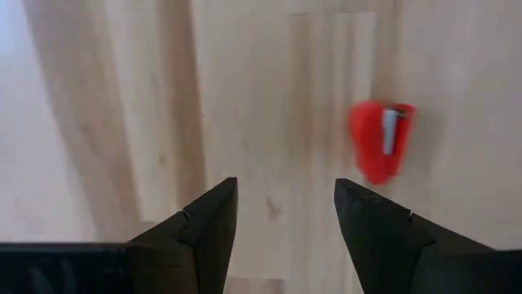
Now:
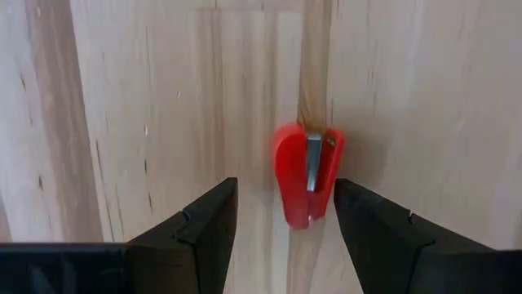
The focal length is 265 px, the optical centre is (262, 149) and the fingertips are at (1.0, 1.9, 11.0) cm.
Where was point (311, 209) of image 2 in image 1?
[387, 168]
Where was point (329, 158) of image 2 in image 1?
[401, 126]
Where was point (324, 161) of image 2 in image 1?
[396, 128]
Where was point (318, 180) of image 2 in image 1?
[394, 145]
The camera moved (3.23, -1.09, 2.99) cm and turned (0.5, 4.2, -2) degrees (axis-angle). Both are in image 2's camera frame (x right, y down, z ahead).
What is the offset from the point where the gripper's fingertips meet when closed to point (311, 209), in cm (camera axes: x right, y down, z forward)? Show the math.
In image 1: (387, 168)
Lens distortion: small
Corrected for the turn = (387, 168) rotated by (-0.5, -4.2, 2) degrees = (363, 174)
Disparity in x = 363 - 311 = 52 px
Pixels from centre = 363 - 262 = 101 px
Depth = (focal length × move right - pixels from centre × move ahead) / disparity = (265 × 3.23 - 101 × 2.99) / 52 = (855.95 - 301.99) / 52 = 553.96 / 52 = 10.7 cm
Right of the camera = (x - centre x) × depth / focal length = (311 - 262) × 10.7 / 265 = 2.0 cm
Down from the camera = (y - centre y) × depth / focal length = (209 - 149) × 10.7 / 265 = 2.4 cm
From the fingertips = (right, down, depth) - fingertips = (2.0, 2.4, 10.7) - (1.0, 1.9, 11.0) = (1.0, 0.5, -0.3) cm
If I closed now, would that point be between the fingertips? yes
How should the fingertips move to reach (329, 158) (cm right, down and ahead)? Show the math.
In image 1: (401, 126)
Lens distortion: small
Corrected for the turn = (401, 126) rotated by (-0.5, -4.2, 2) degrees = (378, 133)
Disparity in x = 378 - 329 = 49 px
Pixels from centre = 378 - 262 = 116 px
Depth = (focal length × move right - pixels from centre × move ahead) / disparity = (265 × 3.23 - 116 × 2.99) / 49 = (855.95 - 346.84) / 49 = 509.11 / 49 = 10.4 cm
Right of the camera = (x - centre x) × depth / focal length = (329 - 262) × 10.4 / 265 = 2.6 cm
Down from the camera = (y - centre y) × depth / focal length = (158 - 149) × 10.4 / 265 = 0.4 cm
From the fingertips = (right, down, depth) - fingertips = (2.6, 0.4, 10.4) - (1.0, 1.9, 11.0) = (1.6, -1.5, -0.6) cm
If I closed now, would that point be between the fingertips? maybe
